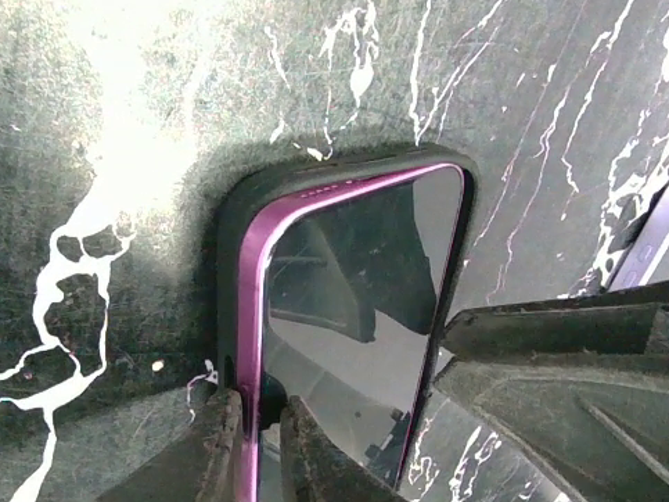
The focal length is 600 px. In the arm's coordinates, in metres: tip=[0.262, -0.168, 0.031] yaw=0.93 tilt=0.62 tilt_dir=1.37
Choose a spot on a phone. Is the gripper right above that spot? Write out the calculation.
Phone: at (342, 230)
Where the gripper would land: (256, 401)
Error right in the picture ≈ 0.026 m
Error up in the picture ≈ 0.039 m
Picture right, in the arm's axes = (cos(yaw), sin(yaw)) = (cos(0.93), sin(0.93)) = (0.598, 0.802)
Picture up, in the arm's axes = (-sin(yaw), cos(yaw)) = (-0.802, 0.598)
Move = error right * picture right + error up * picture up = 0.026 * (0.598, 0.802) + 0.039 * (-0.802, 0.598) = (-0.016, 0.044) m
Goal = tip + move = (0.262, -0.168) + (-0.016, 0.044) = (0.246, -0.124) m
Length of the move = sqrt((-0.016)^2 + 0.044^2) = 0.047 m
Lined up (within 0.02 m)? 0.047 >= 0.02, so no
